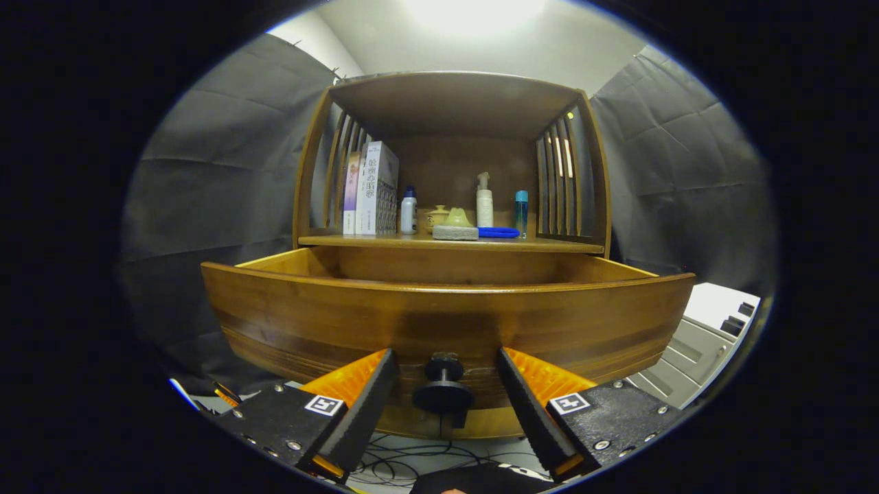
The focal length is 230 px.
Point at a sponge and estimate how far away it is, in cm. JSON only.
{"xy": [447, 232], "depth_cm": 33.9}
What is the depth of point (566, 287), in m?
0.139
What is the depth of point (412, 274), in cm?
43.2
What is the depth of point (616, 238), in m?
0.986
